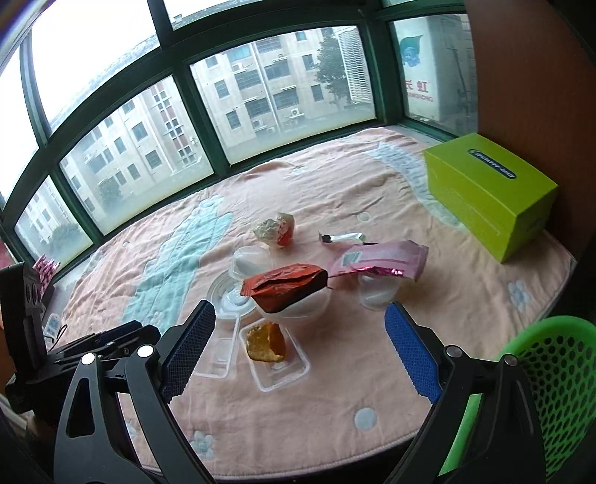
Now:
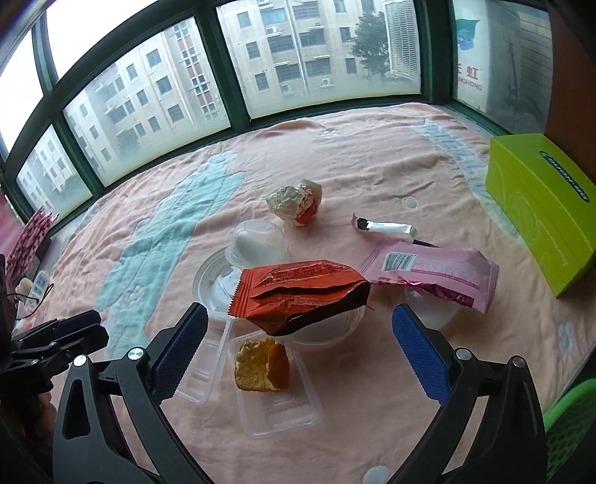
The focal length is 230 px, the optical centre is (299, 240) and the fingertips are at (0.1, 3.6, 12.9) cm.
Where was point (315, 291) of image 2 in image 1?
[292, 280]
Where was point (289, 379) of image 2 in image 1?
[285, 350]
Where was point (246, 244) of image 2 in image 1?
[243, 264]
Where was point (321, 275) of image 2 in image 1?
[295, 271]
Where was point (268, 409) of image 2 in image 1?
[273, 376]
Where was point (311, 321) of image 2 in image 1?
[294, 301]
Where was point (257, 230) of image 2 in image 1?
[250, 252]
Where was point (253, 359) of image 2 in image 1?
[258, 339]
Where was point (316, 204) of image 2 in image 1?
[291, 229]
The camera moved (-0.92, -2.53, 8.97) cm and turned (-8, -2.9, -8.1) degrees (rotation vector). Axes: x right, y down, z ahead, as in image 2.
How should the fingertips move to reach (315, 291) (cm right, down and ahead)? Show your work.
Same point in image 1: (292, 280)
Lens distortion: small
Corrected for the turn = (292, 280) rotated by (8, 2.9, 8.1) degrees = (300, 247)
Parallax in y = 247 - 291 = -44 px
Pixels from centre = 247 - 240 = 7 px
Depth = (focal length * move down - pixels from centre * move ahead) / parallax = (230 * (-2.53) - 7 * 8.97) / (-44) = (-581.9 - 62.79) / (-44) = -644.69 / (-44) = 14.7 cm
Right of the camera = (x - centre x) * depth / focal length = (315 - 299) * 14.7 / 230 = 1.0 cm
Down from the camera = (y - centre y) * depth / focal length = (291 - 240) * 14.7 / 230 = 3.3 cm
Offset = (right, down, depth) - fingertips = (1.0, 3.3, 14.7) - (0.1, 3.6, 12.9) = (0.9, -0.3, 1.8) cm
Between the fingers? no
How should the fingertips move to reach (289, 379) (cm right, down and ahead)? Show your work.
Same point in image 1: (285, 350)
Lens distortion: too large to triangulate
Depth by eye ≈ 15.4 cm
Right of the camera ≈ -0.8 cm
Down from the camera ≈ 10.8 cm
Offset = (right, down, depth) - fingertips = (-0.8, 10.8, 15.4) - (0.1, 3.6, 12.9) = (-0.9, 7.2, 2.5) cm
Between the fingers? no
